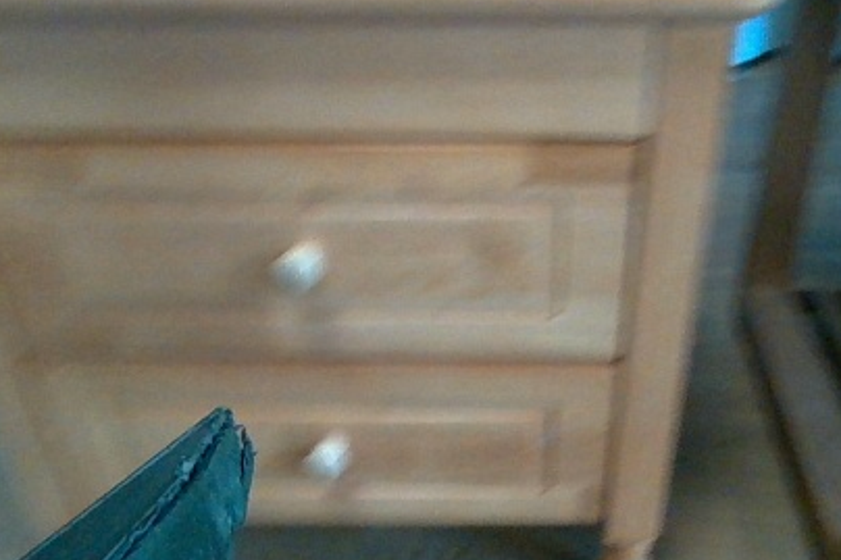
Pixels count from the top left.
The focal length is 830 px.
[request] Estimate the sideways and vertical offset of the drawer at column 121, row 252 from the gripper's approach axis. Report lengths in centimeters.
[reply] The sideways and vertical offset from the gripper's axis to the drawer at column 121, row 252 is 22.2 cm to the left and 17.0 cm down.
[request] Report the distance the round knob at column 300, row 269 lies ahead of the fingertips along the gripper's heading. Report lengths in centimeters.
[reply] It's 32.4 cm.
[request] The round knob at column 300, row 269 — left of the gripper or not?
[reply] Yes
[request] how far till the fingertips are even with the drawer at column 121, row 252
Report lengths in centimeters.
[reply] 32.8 cm along the approach axis.
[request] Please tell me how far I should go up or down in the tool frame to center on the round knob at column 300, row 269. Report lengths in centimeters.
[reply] The gripper's vertical error to the round knob at column 300, row 269, expressed in its own frame, is 17.9 cm down.
